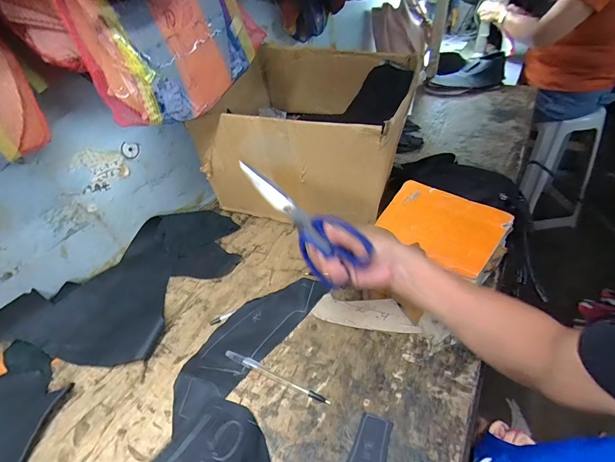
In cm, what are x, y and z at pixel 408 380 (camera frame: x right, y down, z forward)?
(13.1, 19.3, 41.5)

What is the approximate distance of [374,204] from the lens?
0.587m

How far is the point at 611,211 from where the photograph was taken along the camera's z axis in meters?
1.600

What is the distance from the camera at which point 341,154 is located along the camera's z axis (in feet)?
1.716

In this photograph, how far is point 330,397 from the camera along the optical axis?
0.409 meters

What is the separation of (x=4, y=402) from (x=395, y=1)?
106.46 inches

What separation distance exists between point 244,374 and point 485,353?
303 mm

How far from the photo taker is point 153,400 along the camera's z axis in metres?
0.429

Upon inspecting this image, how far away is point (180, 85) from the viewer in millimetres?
443

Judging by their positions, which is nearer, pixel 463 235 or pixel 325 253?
pixel 325 253

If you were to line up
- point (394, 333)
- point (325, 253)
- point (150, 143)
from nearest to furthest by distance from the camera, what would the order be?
point (325, 253) → point (394, 333) → point (150, 143)

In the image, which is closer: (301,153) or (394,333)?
(394,333)

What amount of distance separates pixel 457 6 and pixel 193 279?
1978 millimetres

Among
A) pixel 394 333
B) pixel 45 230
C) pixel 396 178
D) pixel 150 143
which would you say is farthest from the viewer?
pixel 396 178

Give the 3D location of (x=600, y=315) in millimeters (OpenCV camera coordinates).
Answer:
(1044, 302, 1142)

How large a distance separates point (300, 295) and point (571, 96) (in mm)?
1357

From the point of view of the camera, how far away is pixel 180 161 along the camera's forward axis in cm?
67.8

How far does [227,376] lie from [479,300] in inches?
13.19

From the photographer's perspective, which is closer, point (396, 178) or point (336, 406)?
point (336, 406)

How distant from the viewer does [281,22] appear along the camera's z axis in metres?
0.816

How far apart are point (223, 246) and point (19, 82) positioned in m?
0.383

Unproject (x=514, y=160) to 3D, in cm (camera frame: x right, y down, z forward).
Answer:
(50.1, -17.0, 77.6)

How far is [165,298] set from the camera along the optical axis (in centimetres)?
56.1
